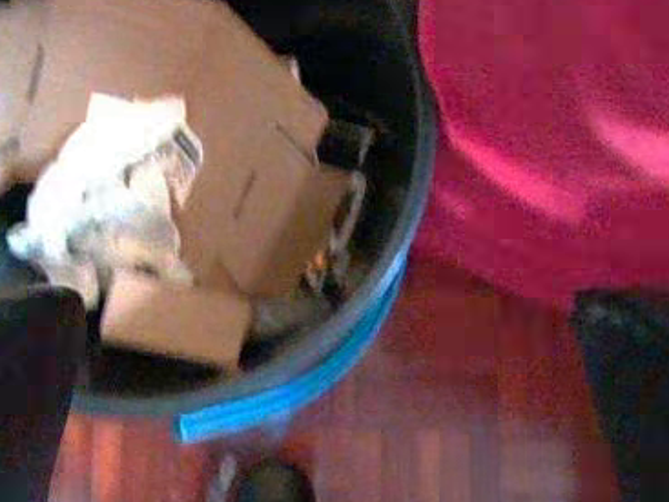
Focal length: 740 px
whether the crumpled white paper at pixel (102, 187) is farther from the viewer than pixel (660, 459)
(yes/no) yes
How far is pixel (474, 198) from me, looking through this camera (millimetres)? 427 mm
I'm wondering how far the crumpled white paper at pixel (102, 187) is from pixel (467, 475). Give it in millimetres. 379 mm
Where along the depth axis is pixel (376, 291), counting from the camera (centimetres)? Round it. 36 cm
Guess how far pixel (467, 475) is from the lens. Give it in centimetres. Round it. 62 cm
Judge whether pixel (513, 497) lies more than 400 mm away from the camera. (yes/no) yes
